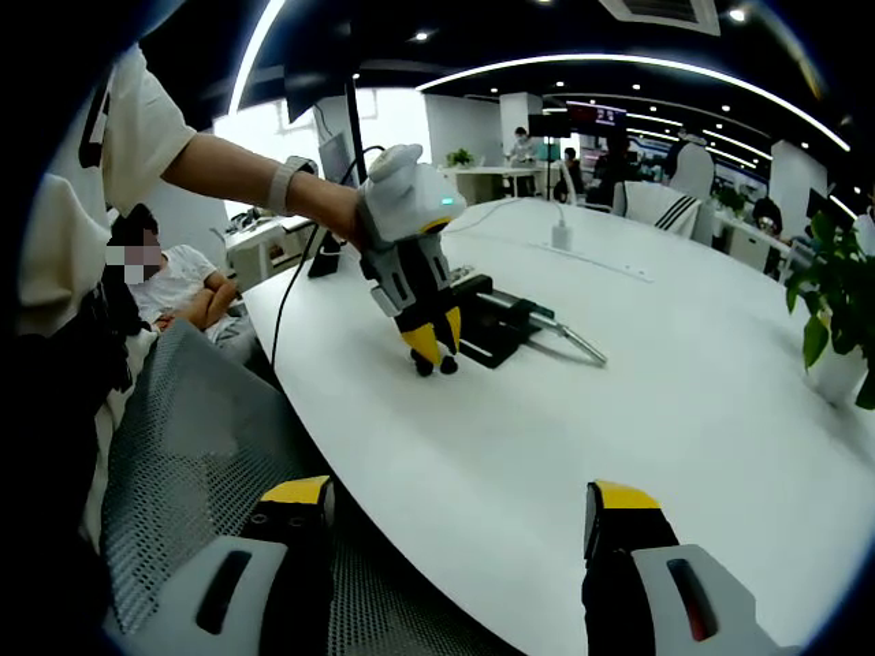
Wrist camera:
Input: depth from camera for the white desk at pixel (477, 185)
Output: 378.1 centimeters
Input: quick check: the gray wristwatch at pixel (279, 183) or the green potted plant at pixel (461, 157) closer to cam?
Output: The gray wristwatch
